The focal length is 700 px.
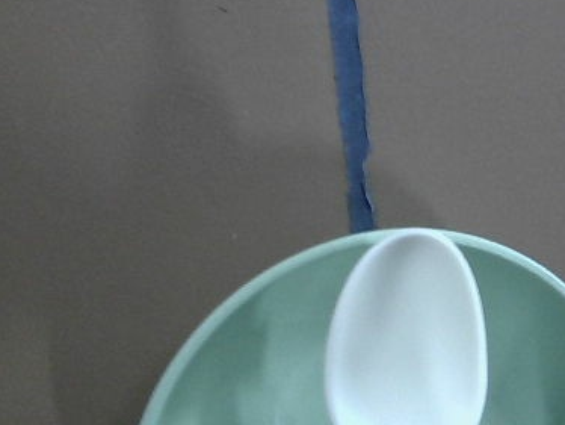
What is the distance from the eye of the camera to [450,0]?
22.5 cm

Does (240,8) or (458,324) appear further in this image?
(240,8)

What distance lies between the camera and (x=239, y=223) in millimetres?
224

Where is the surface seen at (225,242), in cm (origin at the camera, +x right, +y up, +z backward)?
(-1.8, -0.9, -22.4)

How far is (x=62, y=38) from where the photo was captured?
21.4 centimetres

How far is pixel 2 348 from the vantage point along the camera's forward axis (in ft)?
0.723

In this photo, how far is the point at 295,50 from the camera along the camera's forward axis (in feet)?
0.726

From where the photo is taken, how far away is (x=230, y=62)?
22.0 cm

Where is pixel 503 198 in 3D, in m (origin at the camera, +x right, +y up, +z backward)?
(0.075, 0.005, -0.232)

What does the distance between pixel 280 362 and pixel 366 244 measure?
2.25 inches

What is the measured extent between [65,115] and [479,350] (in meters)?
0.137

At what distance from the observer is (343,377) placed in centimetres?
16.5

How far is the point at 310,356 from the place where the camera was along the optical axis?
0.220m

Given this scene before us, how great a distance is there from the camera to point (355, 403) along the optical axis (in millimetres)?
162

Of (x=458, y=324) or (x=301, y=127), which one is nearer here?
(x=458, y=324)

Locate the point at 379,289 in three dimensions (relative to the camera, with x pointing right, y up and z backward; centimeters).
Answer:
(2.4, -1.9, -17.0)

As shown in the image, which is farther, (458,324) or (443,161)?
(443,161)

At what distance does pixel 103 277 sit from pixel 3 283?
0.028m

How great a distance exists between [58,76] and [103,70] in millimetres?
13

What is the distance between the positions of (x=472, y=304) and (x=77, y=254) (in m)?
0.121

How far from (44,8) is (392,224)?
0.124m
